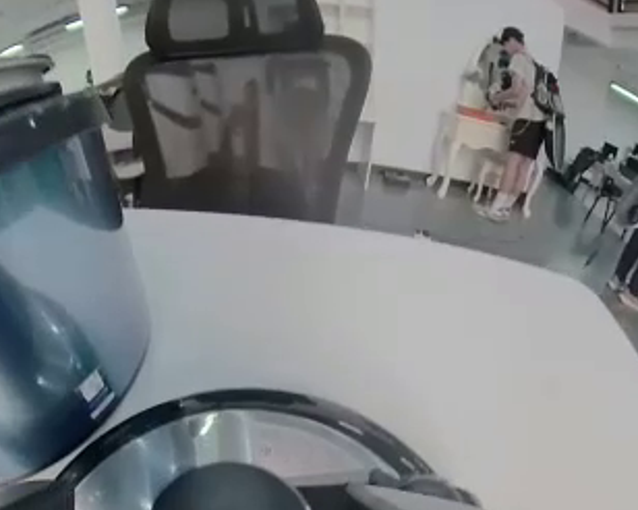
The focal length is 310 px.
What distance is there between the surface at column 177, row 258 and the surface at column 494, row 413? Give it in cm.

36.3 cm

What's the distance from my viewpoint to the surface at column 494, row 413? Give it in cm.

23.9 cm

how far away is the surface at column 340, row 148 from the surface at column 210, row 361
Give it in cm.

55.8 cm

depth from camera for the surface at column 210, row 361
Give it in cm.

23.6 cm

